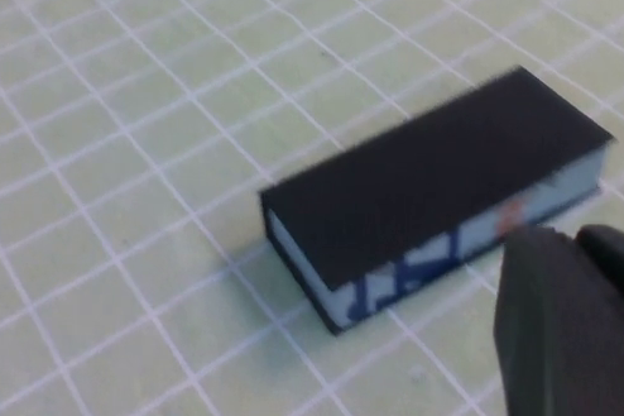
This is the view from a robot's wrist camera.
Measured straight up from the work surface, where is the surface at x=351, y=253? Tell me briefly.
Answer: Its height is 3.6 cm.
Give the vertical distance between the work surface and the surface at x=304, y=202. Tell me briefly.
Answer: Its height is 3.6 cm.
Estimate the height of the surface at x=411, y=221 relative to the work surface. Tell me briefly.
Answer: It's 3.6 cm up.
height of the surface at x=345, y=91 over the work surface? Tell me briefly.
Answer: It's 0.0 cm up.
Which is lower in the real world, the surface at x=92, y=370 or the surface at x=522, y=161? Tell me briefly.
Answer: The surface at x=92, y=370 is lower.
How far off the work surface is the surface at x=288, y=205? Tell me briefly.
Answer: It's 3.6 cm up.
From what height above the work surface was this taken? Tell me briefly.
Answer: The camera is at 33.2 cm.
